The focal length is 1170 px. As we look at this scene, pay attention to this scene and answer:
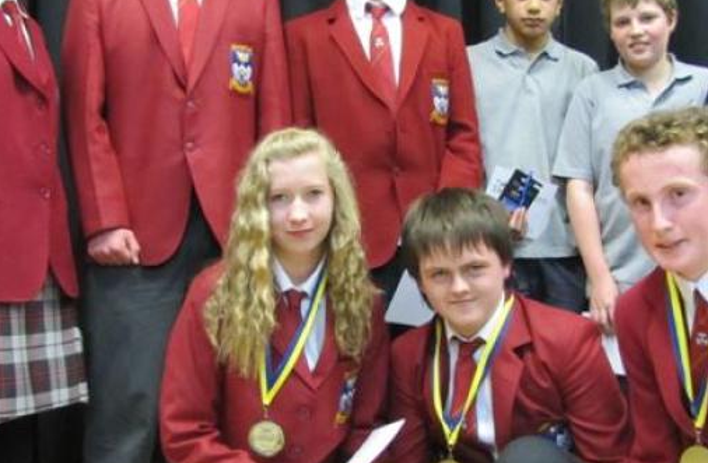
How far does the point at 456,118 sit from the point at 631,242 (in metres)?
0.45

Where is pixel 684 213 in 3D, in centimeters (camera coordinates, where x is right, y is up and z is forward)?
(48, 3, 169)

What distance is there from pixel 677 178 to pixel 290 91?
1.01m

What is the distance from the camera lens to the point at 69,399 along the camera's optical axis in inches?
85.7

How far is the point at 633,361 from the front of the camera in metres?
1.83

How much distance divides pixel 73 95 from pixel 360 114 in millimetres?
577

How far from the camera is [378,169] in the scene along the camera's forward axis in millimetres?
2422

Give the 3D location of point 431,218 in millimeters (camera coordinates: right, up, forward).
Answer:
(130, 21, 1942)

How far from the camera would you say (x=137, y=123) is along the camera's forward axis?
2337 mm

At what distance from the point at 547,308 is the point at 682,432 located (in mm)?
346

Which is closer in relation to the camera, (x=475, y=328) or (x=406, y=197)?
(x=475, y=328)

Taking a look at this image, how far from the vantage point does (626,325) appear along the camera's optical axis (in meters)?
1.85

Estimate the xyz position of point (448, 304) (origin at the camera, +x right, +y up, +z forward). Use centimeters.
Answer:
(16, -12, 193)

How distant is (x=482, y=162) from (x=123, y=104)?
2.50 feet

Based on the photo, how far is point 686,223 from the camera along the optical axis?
169 centimetres

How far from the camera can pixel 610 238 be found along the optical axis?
2477mm

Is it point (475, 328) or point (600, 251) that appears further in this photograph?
point (600, 251)

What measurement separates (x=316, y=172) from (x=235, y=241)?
180 mm

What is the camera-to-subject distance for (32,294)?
2.08 meters

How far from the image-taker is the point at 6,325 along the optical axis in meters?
2.07

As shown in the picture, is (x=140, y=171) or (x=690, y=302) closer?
(x=690, y=302)
